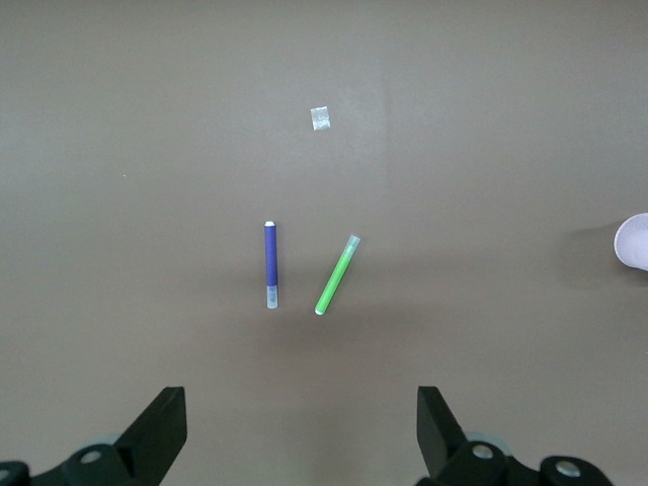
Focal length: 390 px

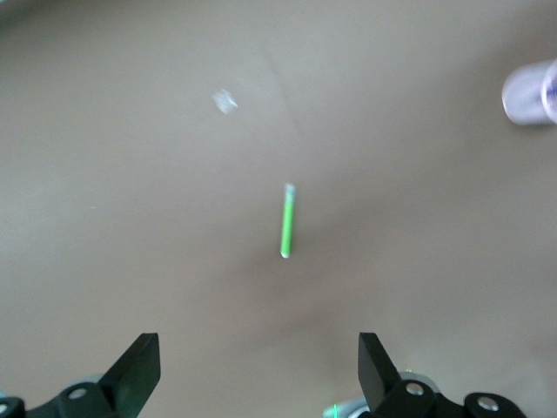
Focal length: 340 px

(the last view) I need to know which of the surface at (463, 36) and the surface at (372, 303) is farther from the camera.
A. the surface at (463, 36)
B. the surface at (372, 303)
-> B
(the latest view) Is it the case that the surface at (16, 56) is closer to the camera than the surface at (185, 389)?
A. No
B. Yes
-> B
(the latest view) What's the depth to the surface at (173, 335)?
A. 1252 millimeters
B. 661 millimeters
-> B
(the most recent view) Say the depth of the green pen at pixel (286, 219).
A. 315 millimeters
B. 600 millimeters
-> B
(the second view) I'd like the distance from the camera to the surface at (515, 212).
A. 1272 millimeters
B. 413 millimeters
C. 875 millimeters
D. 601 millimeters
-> D
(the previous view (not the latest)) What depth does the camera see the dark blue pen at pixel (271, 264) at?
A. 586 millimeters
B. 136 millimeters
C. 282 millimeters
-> A
